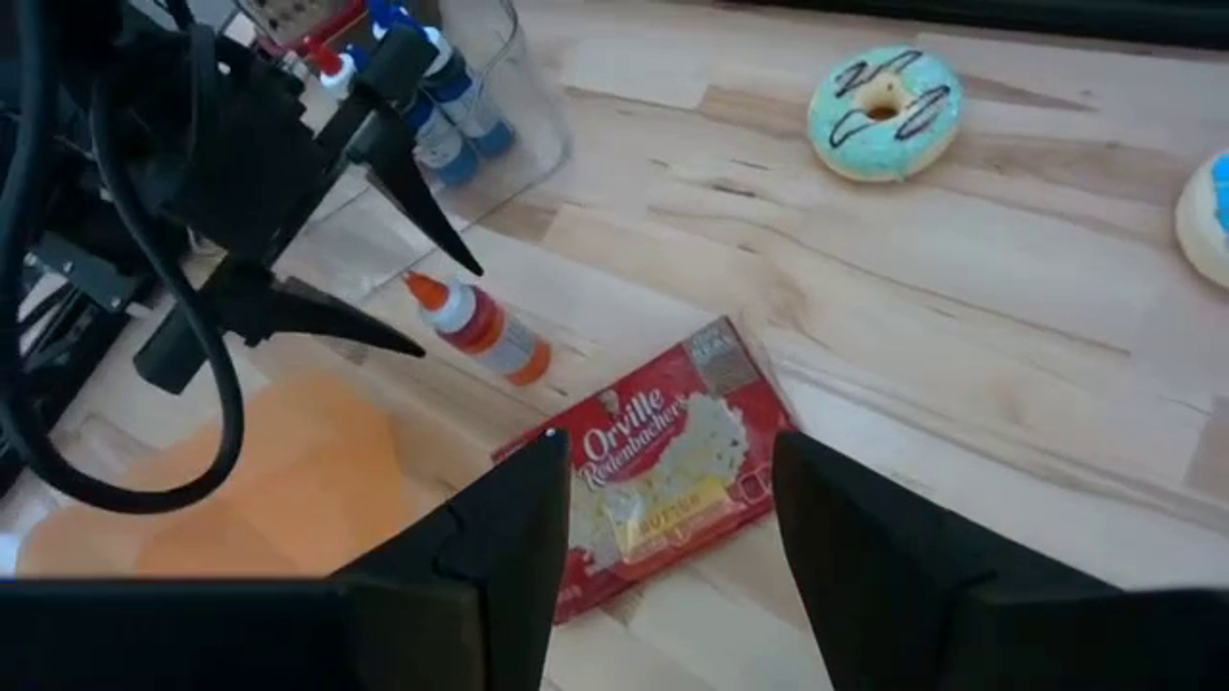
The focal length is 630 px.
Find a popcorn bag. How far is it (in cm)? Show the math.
Location: (673, 432)
Opposite edges: (599, 394), (692, 551)
Apparent size = sqrt((692 - 599)**2 + (551 - 394)**2) = 182 px
Actual size ~ 10.0 cm
Distance = focal length * actual size / apparent size = 630 * 10.0 / 182 = 34.6 cm
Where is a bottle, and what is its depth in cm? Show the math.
Location: (467, 317)
Opposite edges: (459, 347), (492, 301)
Apparent size = sqrt((492 - 459)**2 + (347 - 301)**2) = 57 px
Actual size ~ 3.1 cm
Distance = focal length * actual size / apparent size = 630 * 3.1 / 57 = 34.3 cm
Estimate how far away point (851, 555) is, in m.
0.077
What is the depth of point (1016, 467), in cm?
29.3
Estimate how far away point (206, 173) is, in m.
0.236
